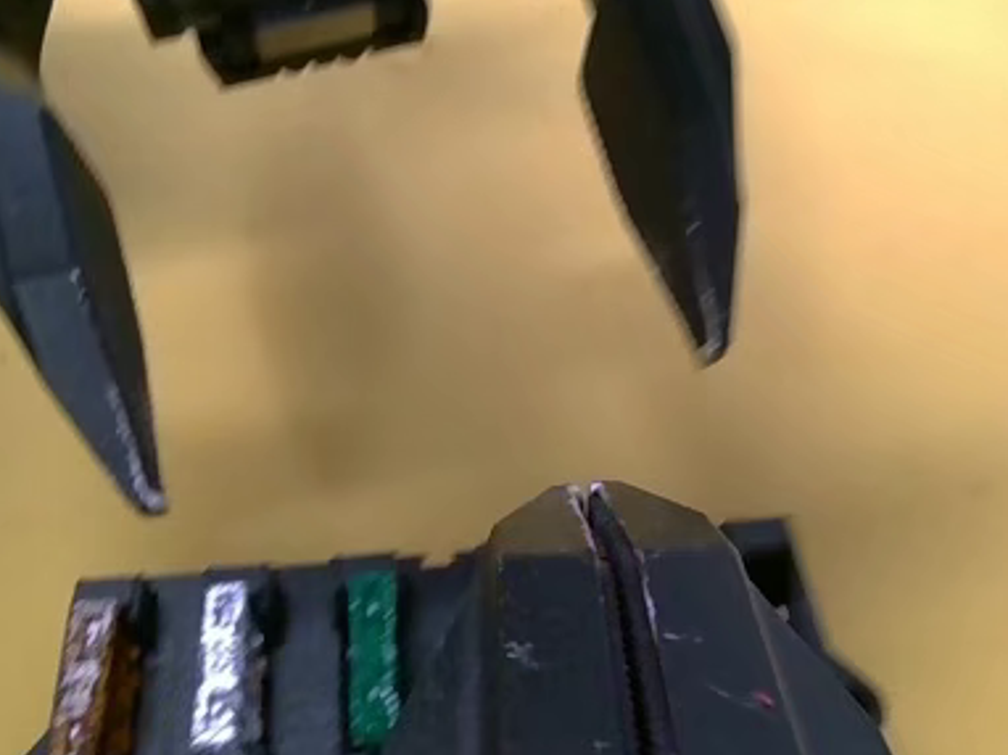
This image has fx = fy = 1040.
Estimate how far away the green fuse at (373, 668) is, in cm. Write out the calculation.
Physical size ≈ 1.9 cm
Endpoints: (373, 574), (373, 748)
Size in pixels = 748 - 574 = 174 px
Depth = focal length · physical size / size in pixels = 1040 · 1.9 / 174 = 11.4 cm
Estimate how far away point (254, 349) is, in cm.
18.6
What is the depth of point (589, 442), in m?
0.172
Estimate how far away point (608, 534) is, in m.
0.085
